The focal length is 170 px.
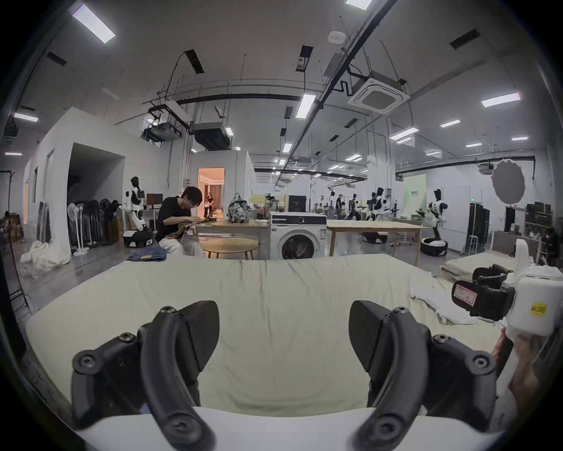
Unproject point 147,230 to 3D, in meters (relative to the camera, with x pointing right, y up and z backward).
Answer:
(-3.019, -0.090, -2.993)

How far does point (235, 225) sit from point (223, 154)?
5.60 metres

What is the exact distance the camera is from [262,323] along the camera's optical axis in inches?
19.36

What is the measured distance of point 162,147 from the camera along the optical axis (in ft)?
16.28

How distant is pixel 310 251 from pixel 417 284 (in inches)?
46.88

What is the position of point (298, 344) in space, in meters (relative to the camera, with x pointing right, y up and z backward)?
(0.047, -0.340, -0.401)

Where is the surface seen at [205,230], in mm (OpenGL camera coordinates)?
(-820, -53, -1680)

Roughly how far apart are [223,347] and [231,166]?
265.13 inches

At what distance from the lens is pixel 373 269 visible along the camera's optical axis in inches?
36.72

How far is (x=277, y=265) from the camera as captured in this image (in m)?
1.02

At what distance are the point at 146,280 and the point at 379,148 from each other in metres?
8.10

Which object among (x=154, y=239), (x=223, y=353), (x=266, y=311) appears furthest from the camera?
(x=154, y=239)

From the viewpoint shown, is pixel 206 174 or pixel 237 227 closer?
pixel 237 227

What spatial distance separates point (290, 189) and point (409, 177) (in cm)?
573.5

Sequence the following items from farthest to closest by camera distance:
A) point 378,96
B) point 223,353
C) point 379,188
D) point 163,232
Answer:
point 379,188 → point 378,96 → point 163,232 → point 223,353

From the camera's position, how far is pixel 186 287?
65.0 centimetres

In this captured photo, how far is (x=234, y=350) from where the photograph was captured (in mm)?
359

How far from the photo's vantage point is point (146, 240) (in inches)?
111.92

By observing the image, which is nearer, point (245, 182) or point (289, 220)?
point (289, 220)

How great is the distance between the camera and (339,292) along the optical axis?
0.70 meters

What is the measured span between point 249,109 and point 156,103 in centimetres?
409.9

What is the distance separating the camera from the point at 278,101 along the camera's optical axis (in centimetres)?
569.4

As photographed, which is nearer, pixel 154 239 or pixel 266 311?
pixel 266 311
